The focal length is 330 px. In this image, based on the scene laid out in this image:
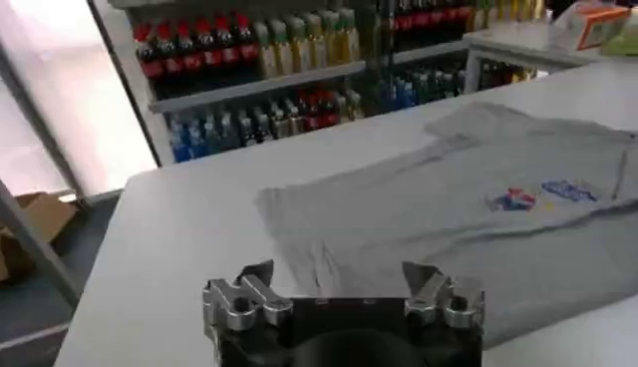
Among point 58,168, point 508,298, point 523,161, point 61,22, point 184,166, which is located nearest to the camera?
point 508,298

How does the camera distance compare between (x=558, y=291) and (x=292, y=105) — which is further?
(x=292, y=105)

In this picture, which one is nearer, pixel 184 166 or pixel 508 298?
pixel 508 298

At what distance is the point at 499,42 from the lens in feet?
3.774

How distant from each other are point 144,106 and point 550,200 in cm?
133.7

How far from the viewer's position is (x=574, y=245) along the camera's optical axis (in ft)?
1.145

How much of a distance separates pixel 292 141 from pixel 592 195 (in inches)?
18.80

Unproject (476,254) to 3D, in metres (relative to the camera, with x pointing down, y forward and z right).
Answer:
(0.073, 0.356, 0.170)

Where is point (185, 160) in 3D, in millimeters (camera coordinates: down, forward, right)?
(-115, 1371, -560)

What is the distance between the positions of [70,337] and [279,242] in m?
0.232

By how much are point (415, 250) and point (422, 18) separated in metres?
1.337

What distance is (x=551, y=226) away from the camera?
1.234ft

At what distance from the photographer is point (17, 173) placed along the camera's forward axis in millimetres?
1761

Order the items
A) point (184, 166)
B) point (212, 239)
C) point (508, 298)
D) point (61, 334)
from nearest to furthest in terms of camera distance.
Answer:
1. point (508, 298)
2. point (212, 239)
3. point (184, 166)
4. point (61, 334)

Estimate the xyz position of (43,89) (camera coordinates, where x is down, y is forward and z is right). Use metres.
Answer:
(-0.482, 1.598, -1.354)

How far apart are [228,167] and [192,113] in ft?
3.333

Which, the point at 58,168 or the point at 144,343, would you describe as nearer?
the point at 144,343

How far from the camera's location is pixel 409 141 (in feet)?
1.962

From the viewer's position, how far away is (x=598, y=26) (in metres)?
0.935

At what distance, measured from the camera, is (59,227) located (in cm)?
165.0

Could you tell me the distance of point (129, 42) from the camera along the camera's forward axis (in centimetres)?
135.8

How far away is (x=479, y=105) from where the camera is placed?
0.688 m

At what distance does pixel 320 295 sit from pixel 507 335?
0.170m
